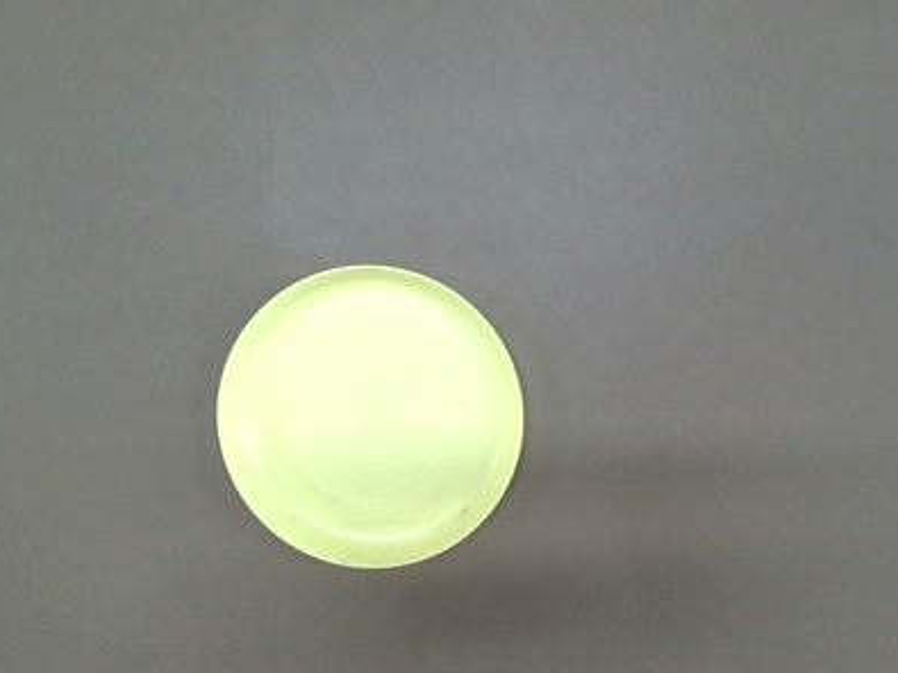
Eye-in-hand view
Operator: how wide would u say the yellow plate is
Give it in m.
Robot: About 0.186 metres.
